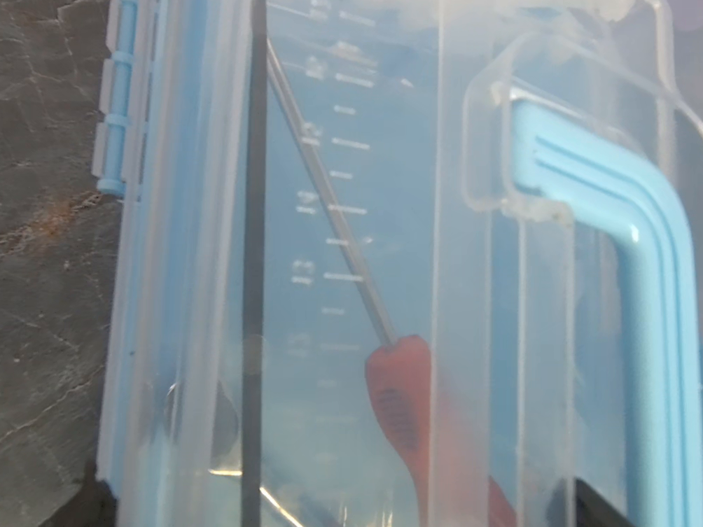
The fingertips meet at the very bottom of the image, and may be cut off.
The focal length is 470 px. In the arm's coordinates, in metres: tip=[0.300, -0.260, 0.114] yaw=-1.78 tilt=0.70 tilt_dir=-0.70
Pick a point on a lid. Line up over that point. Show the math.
Lid: at (514, 151)
Spot straight below the gripper: (227, 413)
Error right in the picture ~ 0.028 m
Error up in the picture ~ 0.064 m
Picture right, in the arm's axes = (cos(yaw), sin(yaw)) = (cos(-1.78), sin(-1.78)) = (-0.208, -0.978)
Picture up, in the arm's axes = (-sin(yaw), cos(yaw)) = (0.978, -0.208)
Move = error right * picture right + error up * picture up = 0.028 * (-0.208, -0.978) + 0.064 * (0.978, -0.208) = (0.057, -0.041) m
New position = tip + move = (0.300, -0.260) + (0.057, -0.041) = (0.357, -0.301) m
Length of the move = sqrt(0.057**2 + (-0.041)**2) = 0.070 m
Already lined up (within 0.02 m)? 0.070 >= 0.02, so no
